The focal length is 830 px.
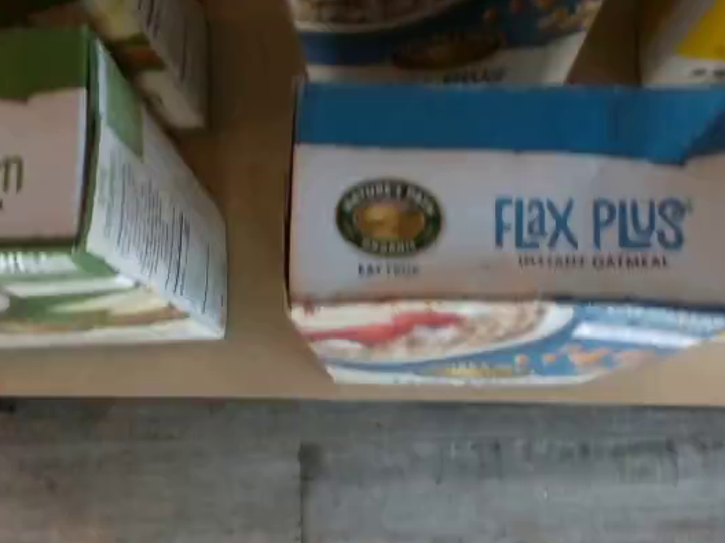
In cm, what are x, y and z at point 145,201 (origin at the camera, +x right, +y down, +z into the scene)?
(-7.1, -2.3, 27.4)

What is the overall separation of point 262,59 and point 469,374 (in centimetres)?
21.1

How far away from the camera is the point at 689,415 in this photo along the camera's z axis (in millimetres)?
482

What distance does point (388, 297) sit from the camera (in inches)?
8.64

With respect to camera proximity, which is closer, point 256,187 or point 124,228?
point 124,228

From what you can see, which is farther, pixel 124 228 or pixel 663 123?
pixel 124 228

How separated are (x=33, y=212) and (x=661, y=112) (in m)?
0.171

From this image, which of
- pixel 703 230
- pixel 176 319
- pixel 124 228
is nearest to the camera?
pixel 703 230

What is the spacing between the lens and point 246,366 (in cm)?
41.8

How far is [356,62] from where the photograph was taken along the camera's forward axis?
0.360 meters

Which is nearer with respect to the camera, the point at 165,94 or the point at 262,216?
the point at 165,94

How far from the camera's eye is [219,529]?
482 millimetres

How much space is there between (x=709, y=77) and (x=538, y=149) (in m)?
0.233

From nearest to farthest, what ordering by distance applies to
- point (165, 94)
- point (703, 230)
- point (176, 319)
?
point (703, 230) < point (176, 319) < point (165, 94)

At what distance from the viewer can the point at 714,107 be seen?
22.6 cm

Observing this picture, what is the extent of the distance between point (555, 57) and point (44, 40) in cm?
22.9

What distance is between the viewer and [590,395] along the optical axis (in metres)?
0.413

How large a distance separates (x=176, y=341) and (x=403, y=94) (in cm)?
23.3

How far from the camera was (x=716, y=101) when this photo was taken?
0.226 m

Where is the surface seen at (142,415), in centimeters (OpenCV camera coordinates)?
(-13.1, 8.6, 49.5)

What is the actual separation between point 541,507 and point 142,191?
315mm

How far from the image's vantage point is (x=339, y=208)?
0.224 m

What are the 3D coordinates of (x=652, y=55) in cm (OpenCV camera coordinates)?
(14.4, -10.7, 41.5)
